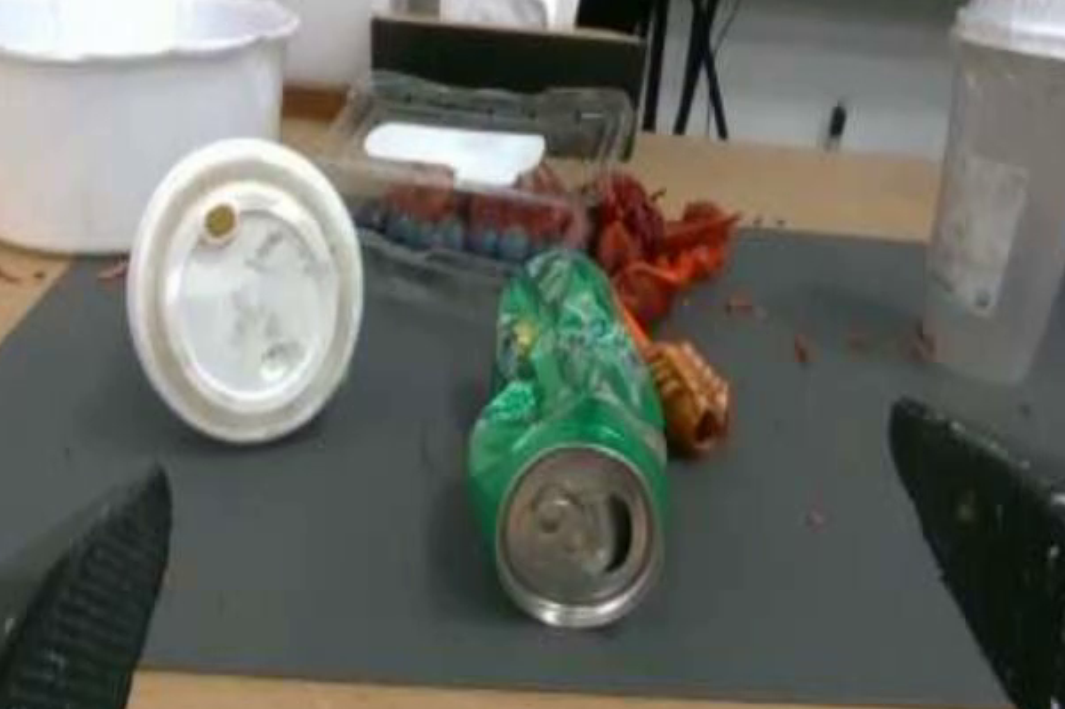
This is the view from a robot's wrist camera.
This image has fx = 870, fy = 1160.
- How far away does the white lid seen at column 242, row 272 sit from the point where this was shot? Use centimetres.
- 33.2 cm.
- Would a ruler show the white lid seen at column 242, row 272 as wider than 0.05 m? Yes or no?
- Yes.
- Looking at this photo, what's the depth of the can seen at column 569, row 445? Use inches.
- 10.3 in.
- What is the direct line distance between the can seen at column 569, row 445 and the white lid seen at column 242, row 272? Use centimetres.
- 14.2 cm.
